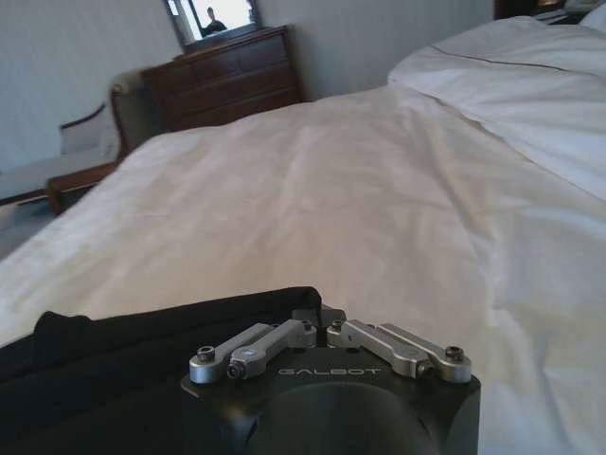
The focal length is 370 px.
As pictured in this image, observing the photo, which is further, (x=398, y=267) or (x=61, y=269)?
(x=61, y=269)

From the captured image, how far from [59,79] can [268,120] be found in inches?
119.02

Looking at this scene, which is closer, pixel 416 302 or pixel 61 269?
pixel 416 302

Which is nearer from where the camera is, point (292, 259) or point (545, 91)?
point (292, 259)

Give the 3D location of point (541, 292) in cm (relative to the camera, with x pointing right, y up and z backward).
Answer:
(22.9, -6.0, -34.5)

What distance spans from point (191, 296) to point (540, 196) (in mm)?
462

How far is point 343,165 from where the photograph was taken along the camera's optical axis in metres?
0.696

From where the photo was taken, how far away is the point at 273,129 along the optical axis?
1.109m

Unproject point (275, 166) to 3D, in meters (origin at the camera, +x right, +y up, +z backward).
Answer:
(-0.050, 0.138, -0.814)

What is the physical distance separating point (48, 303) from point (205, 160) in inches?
21.89

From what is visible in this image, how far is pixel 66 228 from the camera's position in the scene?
85.2 centimetres

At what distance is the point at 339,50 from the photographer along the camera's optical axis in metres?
3.033

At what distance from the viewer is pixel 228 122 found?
2.876 metres

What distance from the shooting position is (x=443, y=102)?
85.9 cm

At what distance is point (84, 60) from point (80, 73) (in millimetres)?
129

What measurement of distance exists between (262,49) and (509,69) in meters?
2.245

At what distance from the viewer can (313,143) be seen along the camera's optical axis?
2.826 feet

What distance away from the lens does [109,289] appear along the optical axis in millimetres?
547

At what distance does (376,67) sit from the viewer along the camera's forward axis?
3080mm

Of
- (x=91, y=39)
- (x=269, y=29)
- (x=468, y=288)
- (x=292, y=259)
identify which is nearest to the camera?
(x=468, y=288)

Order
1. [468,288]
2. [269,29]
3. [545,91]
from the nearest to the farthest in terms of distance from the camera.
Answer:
[468,288]
[545,91]
[269,29]

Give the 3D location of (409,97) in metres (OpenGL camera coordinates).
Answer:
(0.311, 0.367, -1.027)

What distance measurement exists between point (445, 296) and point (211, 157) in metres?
0.785
